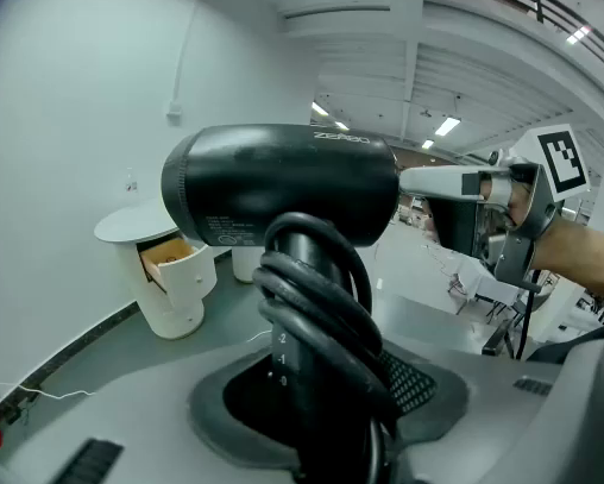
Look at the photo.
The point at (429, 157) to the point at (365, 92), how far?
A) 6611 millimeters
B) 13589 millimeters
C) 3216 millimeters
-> C)
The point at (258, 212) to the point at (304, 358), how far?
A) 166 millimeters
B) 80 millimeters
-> B)
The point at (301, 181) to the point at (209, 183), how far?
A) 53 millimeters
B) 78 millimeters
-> A)
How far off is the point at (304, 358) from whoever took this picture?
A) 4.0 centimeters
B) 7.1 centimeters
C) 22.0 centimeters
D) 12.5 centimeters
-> B)
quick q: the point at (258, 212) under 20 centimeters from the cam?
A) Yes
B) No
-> A)
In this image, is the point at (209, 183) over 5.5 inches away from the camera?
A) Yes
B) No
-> B)
